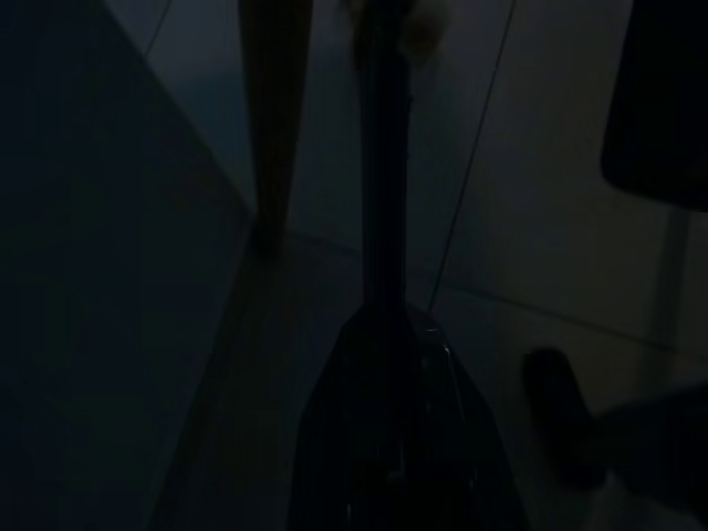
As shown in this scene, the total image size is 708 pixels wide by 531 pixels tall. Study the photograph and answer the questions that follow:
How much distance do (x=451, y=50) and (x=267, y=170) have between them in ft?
1.40

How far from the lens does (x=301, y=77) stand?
14.36 inches

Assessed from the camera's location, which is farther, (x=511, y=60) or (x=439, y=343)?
(x=511, y=60)

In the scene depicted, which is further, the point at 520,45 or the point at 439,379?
the point at 520,45

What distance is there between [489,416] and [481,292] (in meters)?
0.60

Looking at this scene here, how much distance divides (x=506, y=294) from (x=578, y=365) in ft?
0.47

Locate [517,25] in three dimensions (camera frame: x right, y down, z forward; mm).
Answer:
(273, -401, 726)

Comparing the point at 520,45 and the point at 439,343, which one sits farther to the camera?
the point at 520,45

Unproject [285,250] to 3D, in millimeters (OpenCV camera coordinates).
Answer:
(-98, -24, 649)

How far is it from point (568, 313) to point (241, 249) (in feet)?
1.57

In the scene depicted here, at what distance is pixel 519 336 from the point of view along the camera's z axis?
2.080 ft

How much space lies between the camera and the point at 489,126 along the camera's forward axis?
0.69 m

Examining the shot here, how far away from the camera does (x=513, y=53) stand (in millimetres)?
716

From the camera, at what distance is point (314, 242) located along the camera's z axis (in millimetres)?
653

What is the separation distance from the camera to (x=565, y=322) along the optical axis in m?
0.64

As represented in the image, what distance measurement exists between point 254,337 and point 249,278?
8.6 cm

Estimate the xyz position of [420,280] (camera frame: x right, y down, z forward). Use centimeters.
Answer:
(9.9, 1.9, 64.7)

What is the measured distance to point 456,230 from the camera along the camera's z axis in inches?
25.96

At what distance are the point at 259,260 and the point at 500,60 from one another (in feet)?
1.65

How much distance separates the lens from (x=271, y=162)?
1.532 ft

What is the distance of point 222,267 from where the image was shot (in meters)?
0.57
